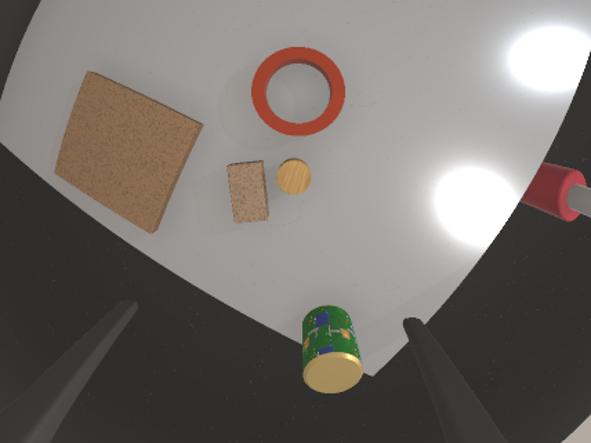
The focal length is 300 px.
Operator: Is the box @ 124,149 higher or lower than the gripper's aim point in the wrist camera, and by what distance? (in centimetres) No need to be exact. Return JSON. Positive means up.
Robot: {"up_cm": 5}
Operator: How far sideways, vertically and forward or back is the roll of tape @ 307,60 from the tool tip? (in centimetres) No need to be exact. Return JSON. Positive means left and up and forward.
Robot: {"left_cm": -2, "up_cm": 14, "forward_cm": 26}
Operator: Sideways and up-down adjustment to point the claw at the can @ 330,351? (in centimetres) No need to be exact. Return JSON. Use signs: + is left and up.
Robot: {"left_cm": -5, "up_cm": -18}
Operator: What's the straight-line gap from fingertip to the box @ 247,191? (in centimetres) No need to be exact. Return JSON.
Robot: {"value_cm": 25}
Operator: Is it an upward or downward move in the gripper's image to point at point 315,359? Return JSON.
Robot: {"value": "down"}
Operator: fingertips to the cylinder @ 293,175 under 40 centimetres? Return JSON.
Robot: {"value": true}
